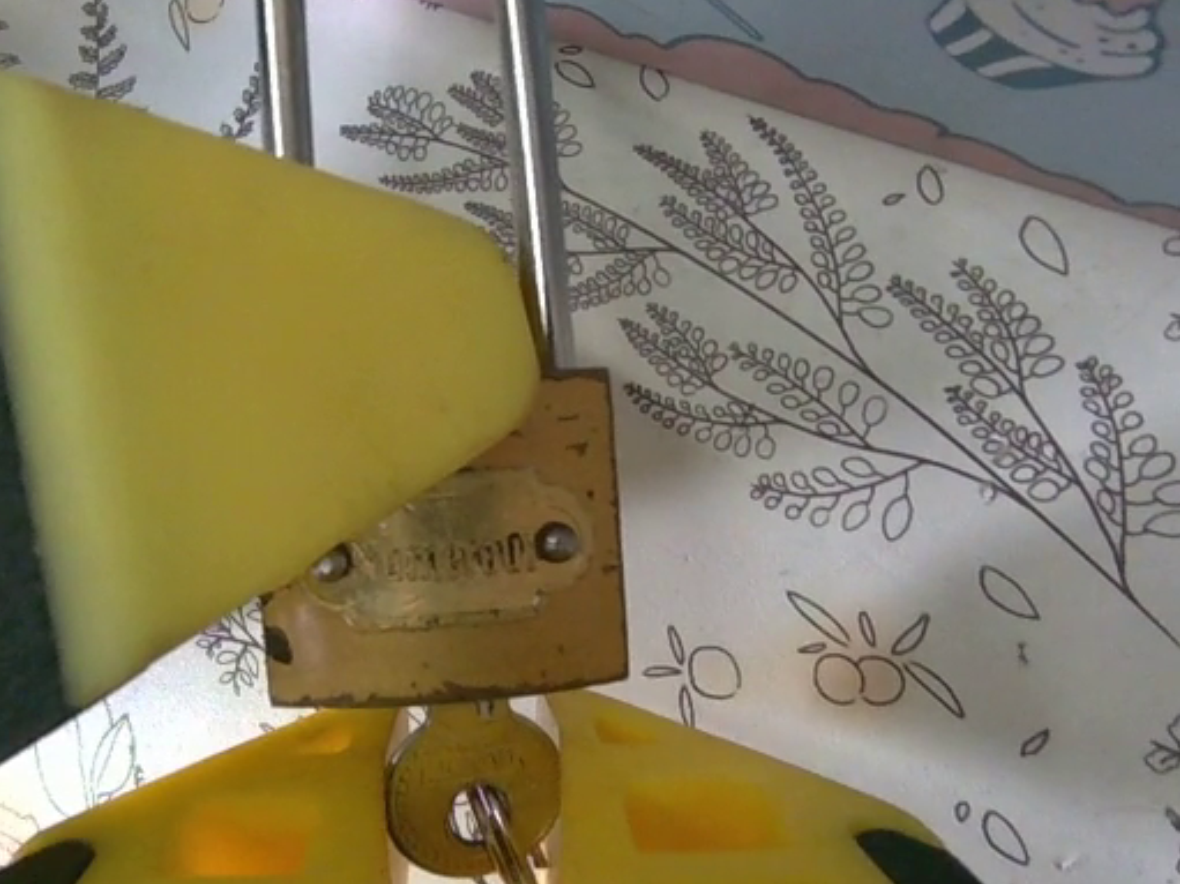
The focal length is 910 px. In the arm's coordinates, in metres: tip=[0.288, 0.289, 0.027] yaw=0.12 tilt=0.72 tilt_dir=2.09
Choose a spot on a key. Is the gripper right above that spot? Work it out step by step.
Key: pixel (458, 776)
Where the gripper would land: (470, 737)
Offset right in the image ≈ 0.005 m
Offset up in the image ≈ -0.001 m
Image right, in the arm's axes = (cos(yaw), sin(yaw)) = (cos(0.12), sin(0.12)) = (0.993, 0.120)
Image up, in the arm's axes = (-sin(yaw), cos(yaw)) = (-0.120, 0.993)
Move = offset right × image right + offset up × image up = 0.005 × (0.993, 0.120) + (-0.001) × (-0.120, 0.993) = (0.005, 0.000) m
Target = tip + move = (0.288, 0.289) + (0.005, 0.000) = (0.293, 0.289) m
Length of the move = √(0.005² + 0.000²) = 0.005 m
Lined up (within 0.02 m)? 0.005 < 0.02, so yes
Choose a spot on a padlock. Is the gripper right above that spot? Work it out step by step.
Padlock: pixel (449, 568)
Where the gripper would land: (470, 737)
Offset right in the image ≈ 0.007 m (measured parallel to the ground, though from here the point appears left of the landing spot)
Offset up in the image ≈ 0.016 m
Image right, in the arm's axes = (cos(yaw), sin(yaw)) = (cos(0.12), sin(0.12)) = (0.993, 0.120)
Image up, in the arm's axes = (-sin(yaw), cos(yaw)) = (-0.120, 0.993)
Move = offset right × image right + offset up × image up = 0.007 × (0.993, 0.120) + 0.016 × (-0.120, 0.993) = (0.005, 0.017) m
Target = tip + move = (0.288, 0.289) + (0.005, 0.017) = (0.293, 0.306) m
Length of the move = √(0.005² + 0.017²) = 0.018 m
Lined up (within 0.02 m)? 0.018 < 0.02, so yes
